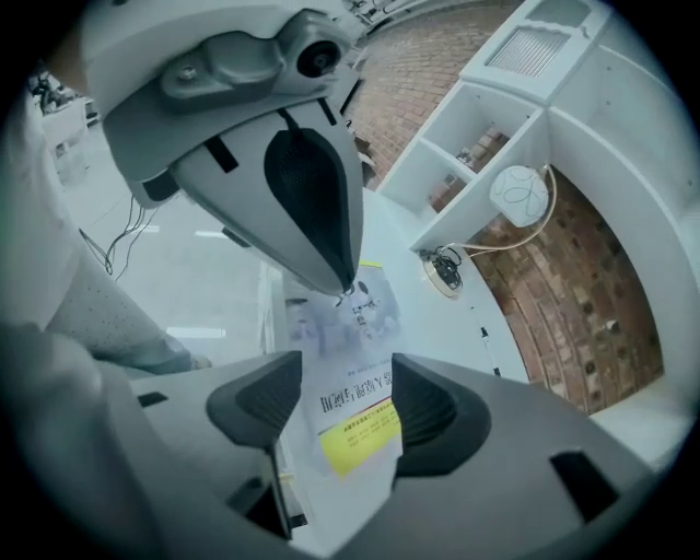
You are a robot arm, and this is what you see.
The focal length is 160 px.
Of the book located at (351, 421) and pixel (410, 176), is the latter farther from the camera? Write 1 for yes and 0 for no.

1

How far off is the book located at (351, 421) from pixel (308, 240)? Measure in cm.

18.7

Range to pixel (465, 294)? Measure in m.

0.493

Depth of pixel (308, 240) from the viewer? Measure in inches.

3.7

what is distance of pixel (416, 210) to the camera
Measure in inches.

26.4

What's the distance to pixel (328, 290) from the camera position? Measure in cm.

11.3

